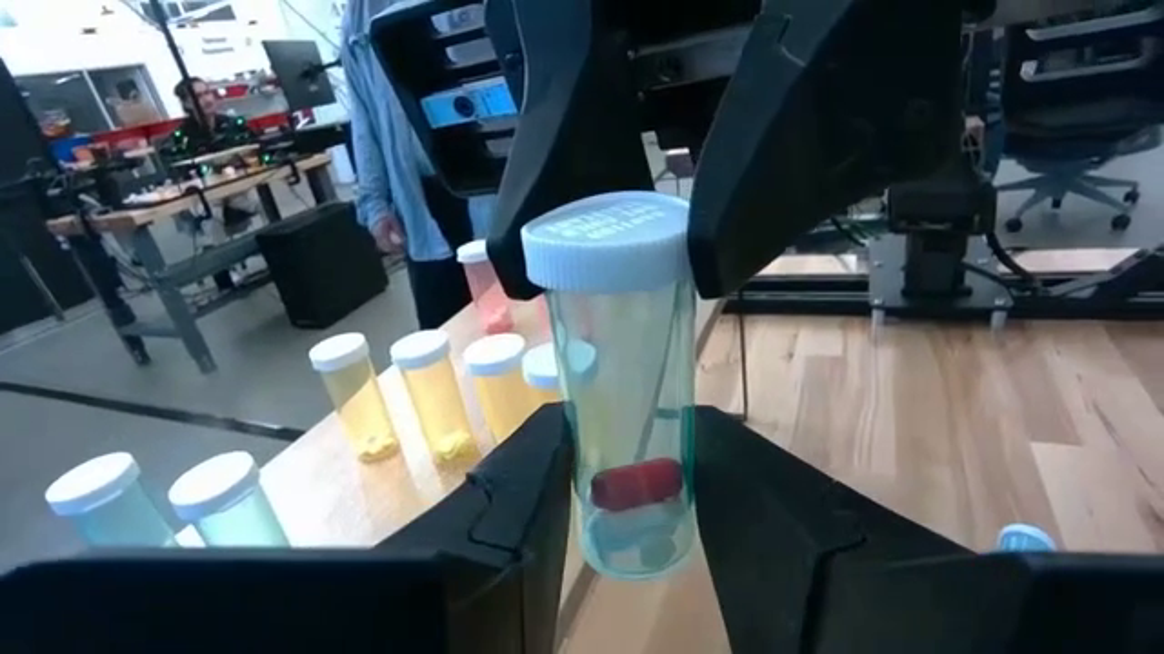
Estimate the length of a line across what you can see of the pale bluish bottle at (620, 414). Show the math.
Actual span ≈ 6.4 cm
Edges: (602, 195), (635, 577)
Apparent span = √((635 − 602)² + (577 − 195)²) = 383 px
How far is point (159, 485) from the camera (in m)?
2.10
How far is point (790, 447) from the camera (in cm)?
47.0
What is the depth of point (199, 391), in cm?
276.0
